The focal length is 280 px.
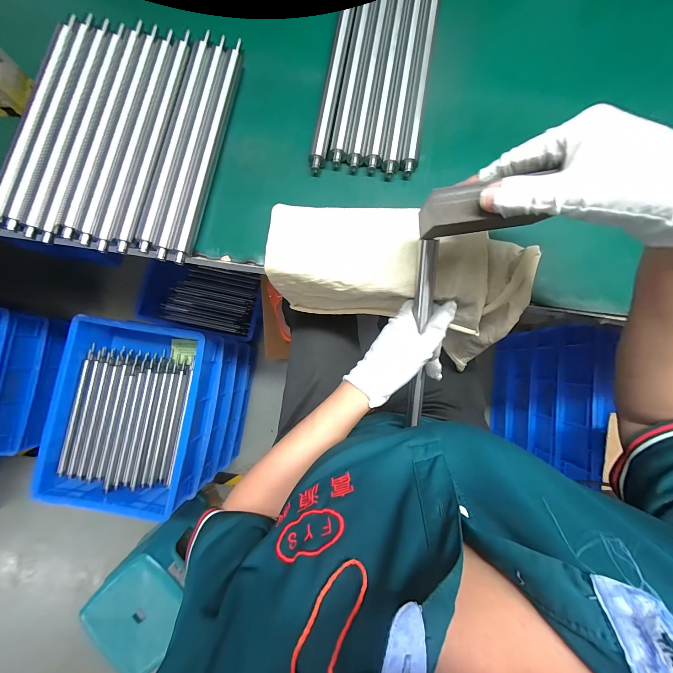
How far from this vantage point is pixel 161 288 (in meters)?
1.007

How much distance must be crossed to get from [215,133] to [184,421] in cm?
53.7

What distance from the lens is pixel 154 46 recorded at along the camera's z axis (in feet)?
1.080

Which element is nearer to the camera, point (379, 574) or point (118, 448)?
point (379, 574)

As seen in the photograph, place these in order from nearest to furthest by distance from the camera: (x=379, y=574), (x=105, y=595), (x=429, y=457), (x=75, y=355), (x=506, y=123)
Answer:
(x=379, y=574) < (x=429, y=457) < (x=506, y=123) < (x=75, y=355) < (x=105, y=595)

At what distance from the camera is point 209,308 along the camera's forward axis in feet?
3.215

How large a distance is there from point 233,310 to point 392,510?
911 mm

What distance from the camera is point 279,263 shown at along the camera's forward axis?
30.4 cm

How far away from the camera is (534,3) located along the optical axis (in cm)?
37.1

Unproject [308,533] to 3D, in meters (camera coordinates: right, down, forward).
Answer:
(-0.019, 0.132, 0.190)

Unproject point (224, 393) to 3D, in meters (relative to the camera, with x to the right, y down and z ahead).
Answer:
(-0.318, 0.162, 0.805)

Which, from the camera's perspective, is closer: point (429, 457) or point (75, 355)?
point (429, 457)

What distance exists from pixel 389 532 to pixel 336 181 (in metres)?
0.337

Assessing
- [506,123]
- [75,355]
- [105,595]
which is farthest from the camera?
[105,595]

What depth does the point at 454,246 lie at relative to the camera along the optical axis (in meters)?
0.303

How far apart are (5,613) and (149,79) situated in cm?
168.6

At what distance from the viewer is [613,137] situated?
0.547ft

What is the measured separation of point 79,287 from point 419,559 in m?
1.588

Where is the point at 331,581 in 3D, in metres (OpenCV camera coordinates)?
(-0.003, 0.140, 0.163)

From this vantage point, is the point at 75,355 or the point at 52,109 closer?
the point at 52,109

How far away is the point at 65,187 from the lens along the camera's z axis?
0.301m

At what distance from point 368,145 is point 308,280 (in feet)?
0.531

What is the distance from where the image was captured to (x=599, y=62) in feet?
1.328
